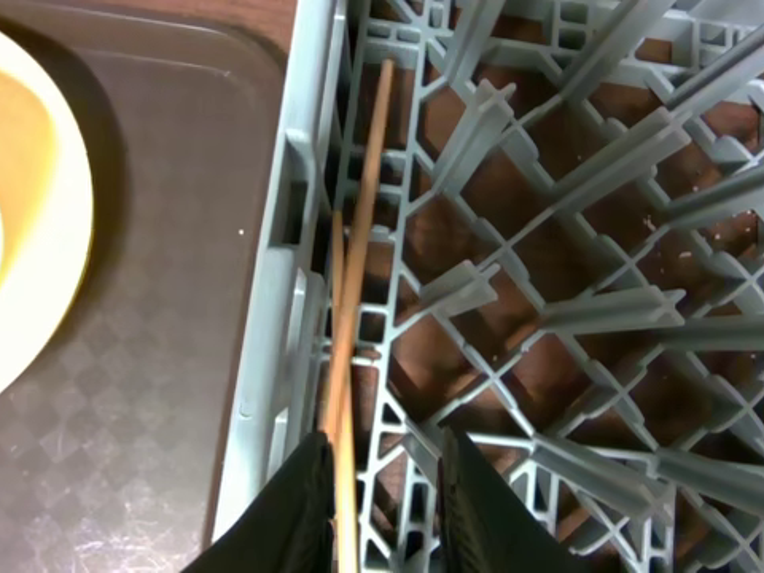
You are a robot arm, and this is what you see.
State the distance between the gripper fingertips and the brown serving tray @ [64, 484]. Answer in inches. about 7in
